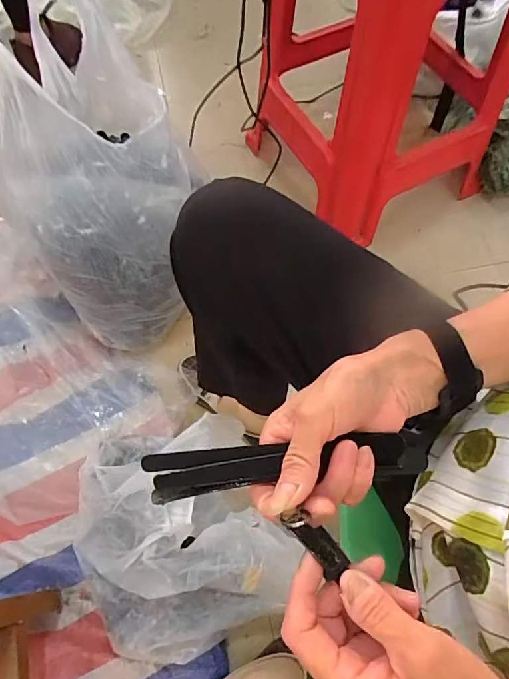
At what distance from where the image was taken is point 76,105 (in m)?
0.737

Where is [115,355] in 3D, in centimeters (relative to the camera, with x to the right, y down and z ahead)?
(-24.8, 3.9, 82.1)

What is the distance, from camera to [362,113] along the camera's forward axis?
79.4 centimetres

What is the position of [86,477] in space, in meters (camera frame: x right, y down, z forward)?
(-0.253, 0.217, 0.671)

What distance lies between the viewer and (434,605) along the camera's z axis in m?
0.278

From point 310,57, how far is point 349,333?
2.796ft

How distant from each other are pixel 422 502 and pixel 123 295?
1.857 feet

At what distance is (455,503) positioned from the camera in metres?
0.278

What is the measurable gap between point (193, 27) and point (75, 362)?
998 mm

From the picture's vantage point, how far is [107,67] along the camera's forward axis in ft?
2.147

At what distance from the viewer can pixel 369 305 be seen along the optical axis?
40.2 cm

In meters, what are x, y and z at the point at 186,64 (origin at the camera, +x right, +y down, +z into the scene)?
(-0.170, -0.701, 1.278)

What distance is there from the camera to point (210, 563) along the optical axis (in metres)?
0.546

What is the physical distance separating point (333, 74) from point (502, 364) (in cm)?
103.3

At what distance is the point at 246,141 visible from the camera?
107.2cm

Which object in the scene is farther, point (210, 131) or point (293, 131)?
point (210, 131)

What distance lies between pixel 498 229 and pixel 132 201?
76.4cm

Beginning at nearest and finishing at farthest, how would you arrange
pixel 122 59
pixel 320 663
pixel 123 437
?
pixel 320 663, pixel 122 59, pixel 123 437

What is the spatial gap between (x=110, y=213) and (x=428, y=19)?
1.701ft

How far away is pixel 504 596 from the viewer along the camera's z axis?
0.780 ft

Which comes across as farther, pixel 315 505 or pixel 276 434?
pixel 276 434

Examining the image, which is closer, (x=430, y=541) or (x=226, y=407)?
(x=430, y=541)

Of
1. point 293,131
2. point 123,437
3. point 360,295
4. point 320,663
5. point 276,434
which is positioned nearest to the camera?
point 320,663
